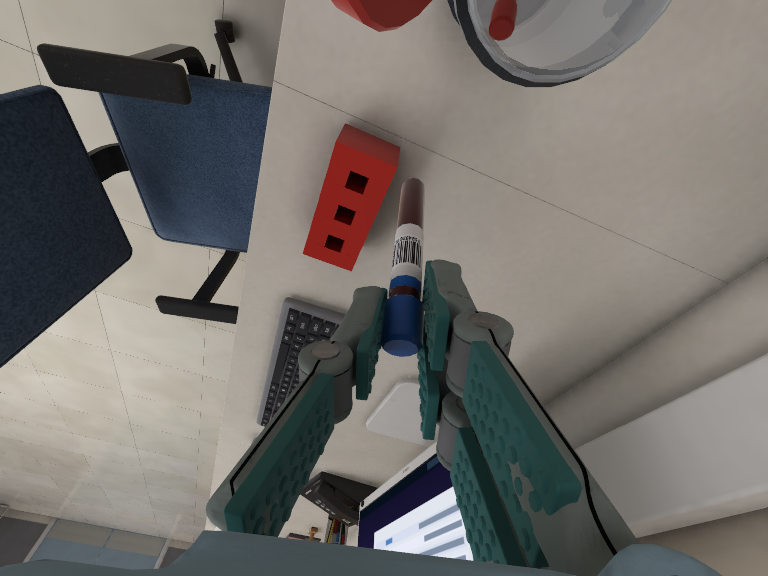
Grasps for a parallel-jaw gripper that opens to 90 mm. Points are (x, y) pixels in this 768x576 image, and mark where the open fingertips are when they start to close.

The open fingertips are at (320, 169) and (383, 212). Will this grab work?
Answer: Yes

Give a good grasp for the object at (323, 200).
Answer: [[313, 186], [383, 214]]

